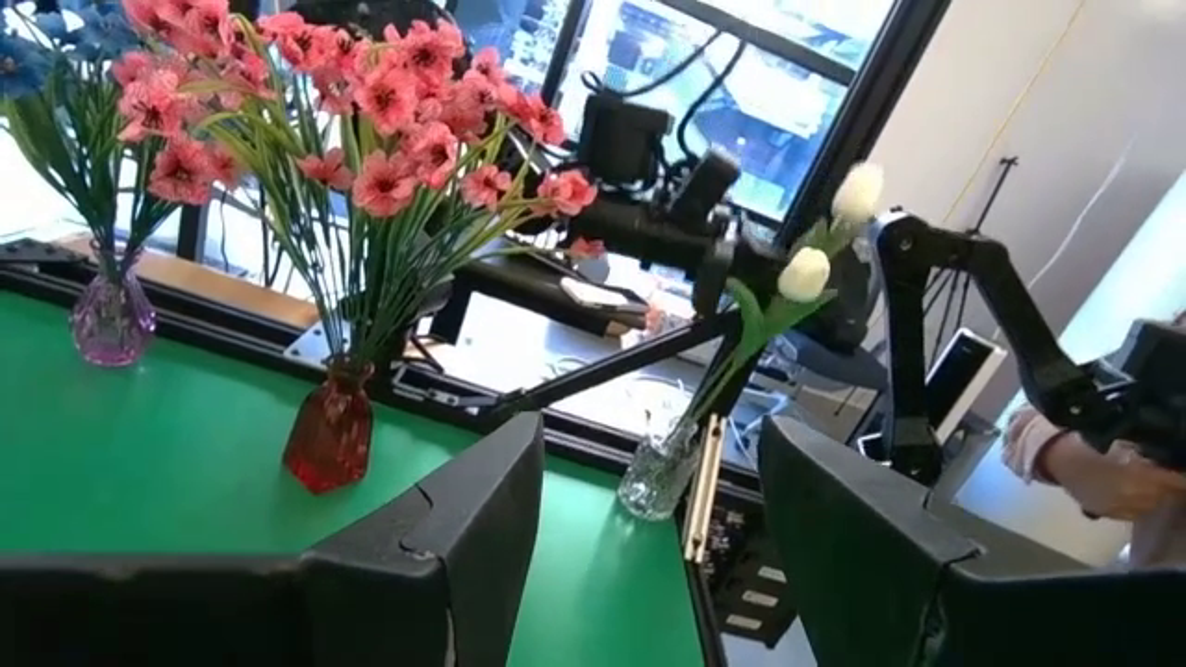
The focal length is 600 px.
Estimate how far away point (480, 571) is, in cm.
7.2
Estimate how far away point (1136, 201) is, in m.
2.854
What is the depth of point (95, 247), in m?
0.494
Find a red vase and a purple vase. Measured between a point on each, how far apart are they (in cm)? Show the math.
Red vase: at (330, 436), depth ≈ 48.5 cm
Purple vase: at (112, 315), depth ≈ 51.8 cm
Difference in the image plane ≈ 23.0 cm
Depth difference = 51.8 - 48.5 = 3.3 cm
Straight-line distance = √(difference in the image plane² + depth difference²) = √(23.0² + 3.3²) = 23.2 cm
